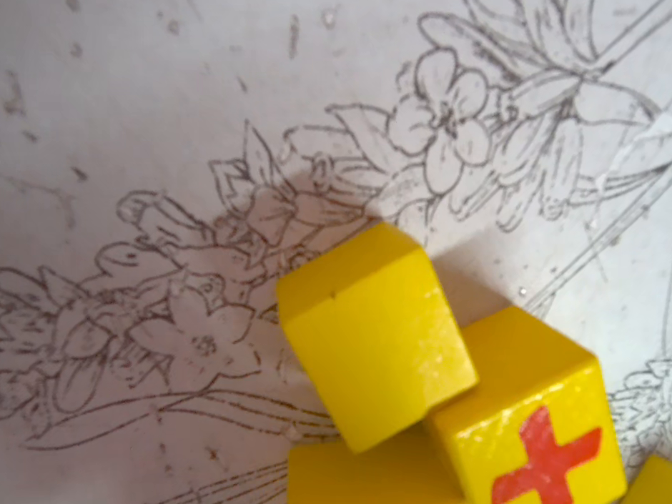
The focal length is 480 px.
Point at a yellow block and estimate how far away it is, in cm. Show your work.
Position in the image: (526, 435)
Edge pixels: (449, 458), (603, 387)
Size in pixels = √((603 − 449)² + (458 − 387)²) = 170 px
Actual size ≈ 2.9 cm
Distance from the camera = focal length × actual size ÷ size in pixels = 480 × 2.9 ÷ 170 = 8.2 cm
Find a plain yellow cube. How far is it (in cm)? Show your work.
Position in the image: (369, 322)
Edge pixels: (306, 373), (445, 297)
Size in pixels = √((445 − 306)² + (373 − 297)²) = 158 px
Actual size ≈ 2.4 cm
Distance from the camera = focal length × actual size ÷ size in pixels = 480 × 2.4 ÷ 158 = 7.3 cm
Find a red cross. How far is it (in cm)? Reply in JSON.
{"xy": [540, 477], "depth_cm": 8.4}
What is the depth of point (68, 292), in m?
0.09
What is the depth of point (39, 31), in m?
0.08
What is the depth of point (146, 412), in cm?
9.6
